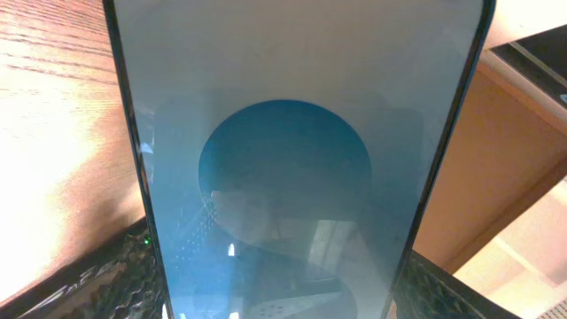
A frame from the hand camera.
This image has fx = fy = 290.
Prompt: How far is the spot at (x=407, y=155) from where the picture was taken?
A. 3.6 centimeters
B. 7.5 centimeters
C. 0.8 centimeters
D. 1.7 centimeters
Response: B

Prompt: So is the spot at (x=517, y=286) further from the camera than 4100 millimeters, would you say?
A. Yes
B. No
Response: B

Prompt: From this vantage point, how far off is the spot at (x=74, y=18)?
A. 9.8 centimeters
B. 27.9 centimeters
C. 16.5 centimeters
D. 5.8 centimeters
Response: C

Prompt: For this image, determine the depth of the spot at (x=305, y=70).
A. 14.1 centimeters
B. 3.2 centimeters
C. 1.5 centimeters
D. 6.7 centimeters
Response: D

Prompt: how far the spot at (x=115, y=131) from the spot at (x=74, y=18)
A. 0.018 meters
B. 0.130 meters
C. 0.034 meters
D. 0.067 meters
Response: B

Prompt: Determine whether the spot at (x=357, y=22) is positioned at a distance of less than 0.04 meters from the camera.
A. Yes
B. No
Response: B

